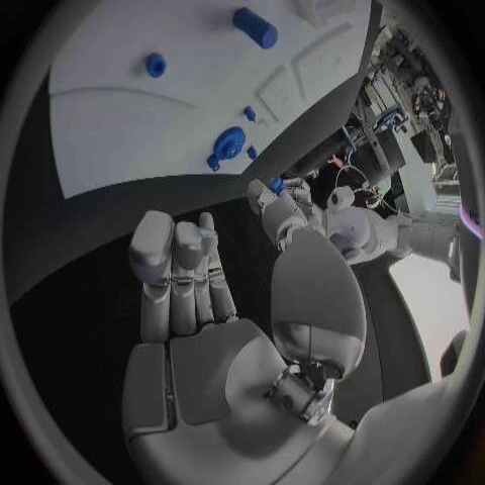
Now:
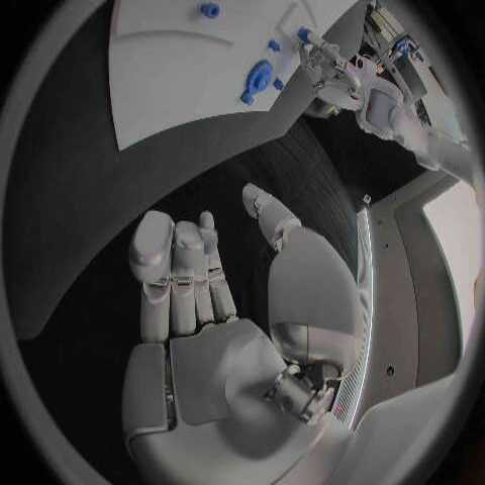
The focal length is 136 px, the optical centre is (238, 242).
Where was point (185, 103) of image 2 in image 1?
[140, 162]
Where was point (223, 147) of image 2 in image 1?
[188, 201]
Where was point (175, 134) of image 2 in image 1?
[130, 188]
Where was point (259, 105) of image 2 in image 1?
[228, 169]
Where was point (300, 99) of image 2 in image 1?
[278, 164]
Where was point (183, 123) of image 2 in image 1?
[139, 179]
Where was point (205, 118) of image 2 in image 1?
[166, 176]
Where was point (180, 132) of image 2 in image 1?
[136, 187]
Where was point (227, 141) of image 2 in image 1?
[193, 197]
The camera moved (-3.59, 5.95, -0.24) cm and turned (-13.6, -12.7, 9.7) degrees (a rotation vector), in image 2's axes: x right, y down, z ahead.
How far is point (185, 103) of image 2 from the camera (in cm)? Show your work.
Match in image 1: (140, 162)
Lens distortion: too large to triangulate
Estimated depth ~ 14.5 cm
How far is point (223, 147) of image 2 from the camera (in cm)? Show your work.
Match in image 1: (188, 201)
Lens distortion: too large to triangulate
Estimated depth ~ 34.6 cm
